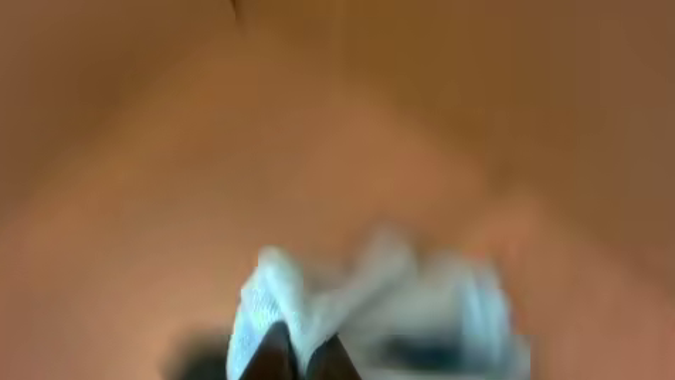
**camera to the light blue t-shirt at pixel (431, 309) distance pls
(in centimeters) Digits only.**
44.4

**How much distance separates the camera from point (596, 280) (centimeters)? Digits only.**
46.1

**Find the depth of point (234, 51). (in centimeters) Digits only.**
57.1

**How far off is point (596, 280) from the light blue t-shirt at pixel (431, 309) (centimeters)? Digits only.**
16.2

